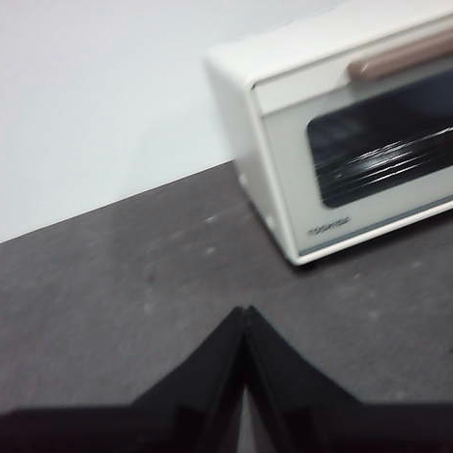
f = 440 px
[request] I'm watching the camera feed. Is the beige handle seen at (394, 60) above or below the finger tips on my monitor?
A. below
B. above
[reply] B. above
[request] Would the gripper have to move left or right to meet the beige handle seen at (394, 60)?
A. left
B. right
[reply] B. right
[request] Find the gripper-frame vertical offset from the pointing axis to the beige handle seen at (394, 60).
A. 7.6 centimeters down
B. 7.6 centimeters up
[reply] B. 7.6 centimeters up
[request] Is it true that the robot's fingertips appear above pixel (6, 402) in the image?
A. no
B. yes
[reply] B. yes
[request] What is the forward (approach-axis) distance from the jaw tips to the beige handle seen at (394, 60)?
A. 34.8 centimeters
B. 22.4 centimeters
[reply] B. 22.4 centimeters
